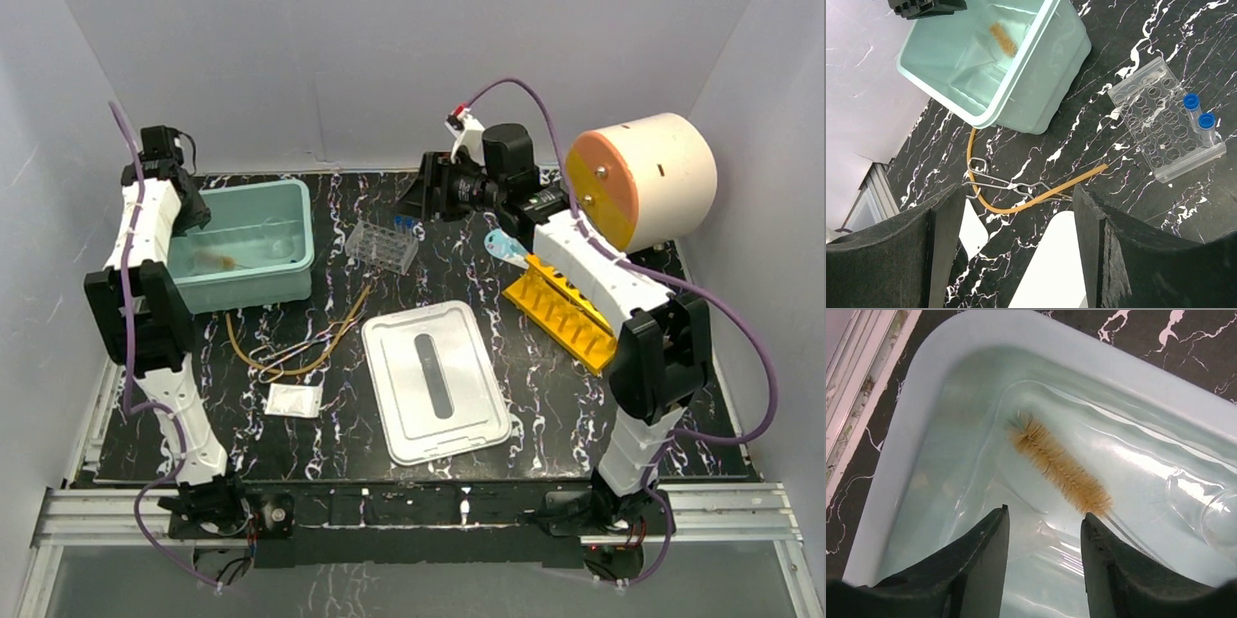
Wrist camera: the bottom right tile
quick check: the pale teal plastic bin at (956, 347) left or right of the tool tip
left
